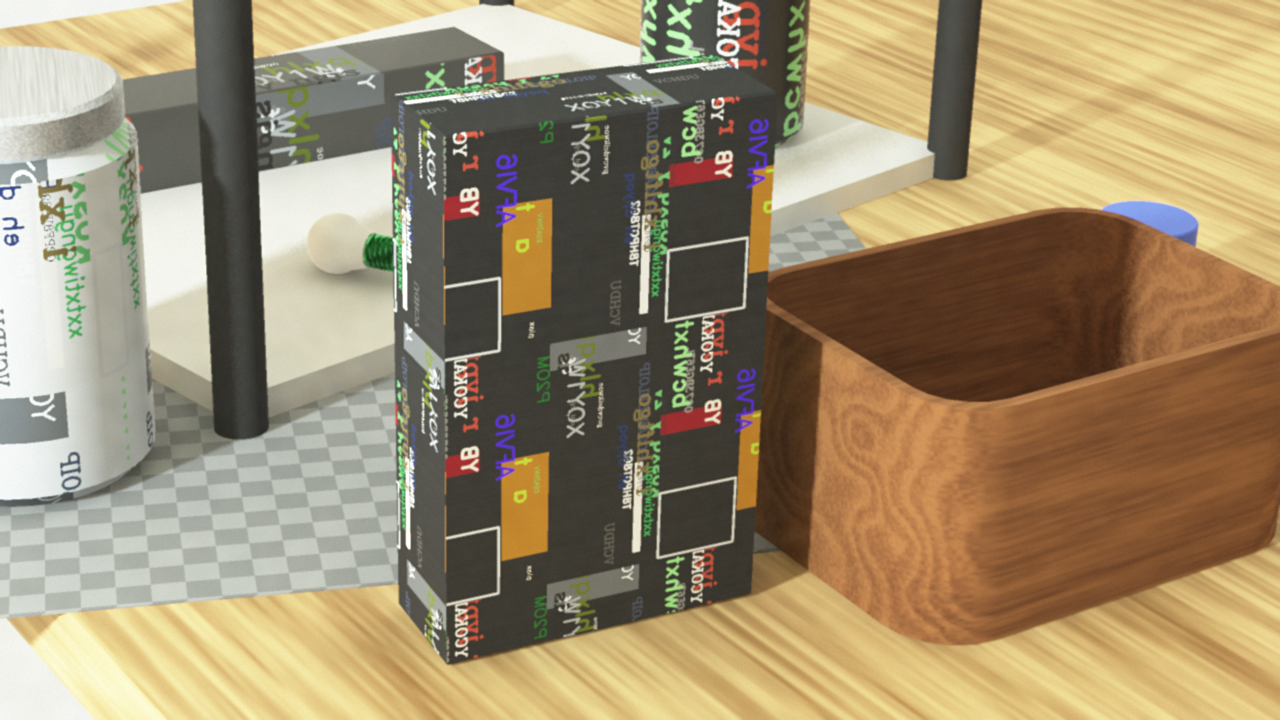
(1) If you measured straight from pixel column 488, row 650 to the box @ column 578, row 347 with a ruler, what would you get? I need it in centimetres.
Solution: 9.9
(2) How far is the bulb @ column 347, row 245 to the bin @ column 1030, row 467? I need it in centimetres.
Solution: 33.1
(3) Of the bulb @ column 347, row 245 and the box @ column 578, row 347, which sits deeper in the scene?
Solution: bulb
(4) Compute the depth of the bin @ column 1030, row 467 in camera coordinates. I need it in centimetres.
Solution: 72.5
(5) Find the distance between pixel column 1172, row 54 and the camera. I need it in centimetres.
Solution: 130.4
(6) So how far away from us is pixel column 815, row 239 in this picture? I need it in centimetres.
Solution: 104.4
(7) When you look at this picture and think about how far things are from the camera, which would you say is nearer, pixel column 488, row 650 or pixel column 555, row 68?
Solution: pixel column 488, row 650
